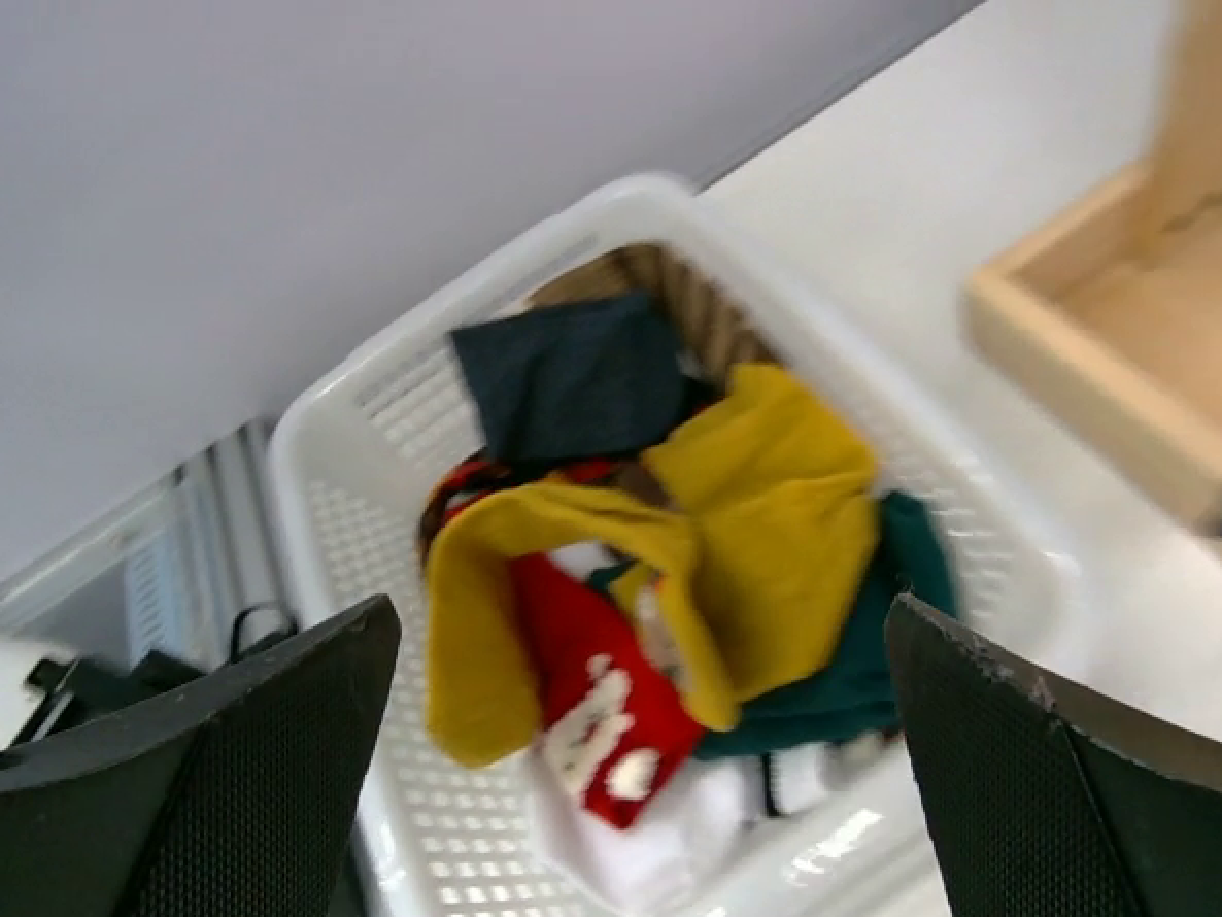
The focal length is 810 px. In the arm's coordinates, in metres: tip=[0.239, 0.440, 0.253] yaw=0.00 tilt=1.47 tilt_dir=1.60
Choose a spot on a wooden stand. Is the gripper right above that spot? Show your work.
Wooden stand: at (1157, 314)
Where the gripper would land: (826, 849)
Error right in the image ≈ 0.197 m
Error up in the image ≈ 0.237 m
Image right, in the arm's axes = (cos(yaw), sin(yaw)) = (cos(0.00), sin(0.00)) = (1.000, 0.000)
Image up, in the arm's axes = (-sin(yaw), cos(yaw)) = (0.000, 1.000)
Move = error right * image right + error up * image up = 0.197 * (1.000, 0.000) + 0.237 * (0.000, 1.000) = (0.197, 0.237) m
New position = tip + move = (0.239, 0.440) + (0.197, 0.237) = (0.436, 0.677) m
Distance to move = sqrt(0.197^2 + 0.237^2) = 0.308 m
Lined up (within 0.02 m)? 0.308 >= 0.02, so no
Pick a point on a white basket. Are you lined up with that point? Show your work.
White basket: at (850, 905)
Where the gripper would land: (826, 849)
Error right in the image ≈ 0.006 m
Error up in the image ≈ -0.021 m
Image right, in the arm's axes = (cos(yaw), sin(yaw)) = (cos(0.00), sin(0.00)) = (1.000, 0.000)
Image up, in the arm's axes = (-sin(yaw), cos(yaw)) = (0.000, 1.000)
Move = error right * image right + error up * image up = 0.006 * (1.000, 0.000) + (-0.021) * (0.000, 1.000) = (0.006, -0.021) m
New position = tip + move = (0.239, 0.440) + (0.006, -0.021) = (0.245, 0.419) m
Distance to move = sqrt(0.006^2 + (-0.021)^2) = 0.022 m
Lined up (within 0.02 m)? 0.022 >= 0.02, so no
